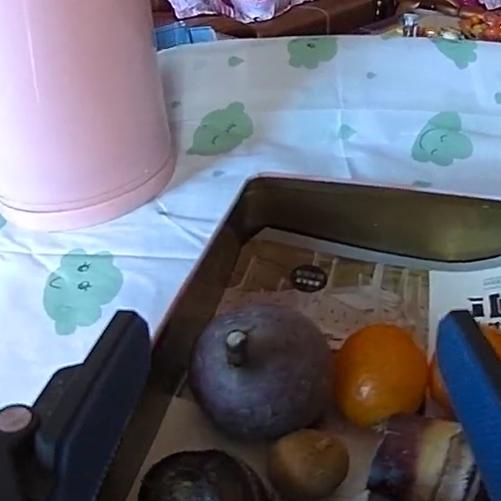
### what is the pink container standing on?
a patterned tablecloth

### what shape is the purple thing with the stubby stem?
round

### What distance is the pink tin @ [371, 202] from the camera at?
24.7 cm.

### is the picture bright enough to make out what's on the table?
yes, it's well lit

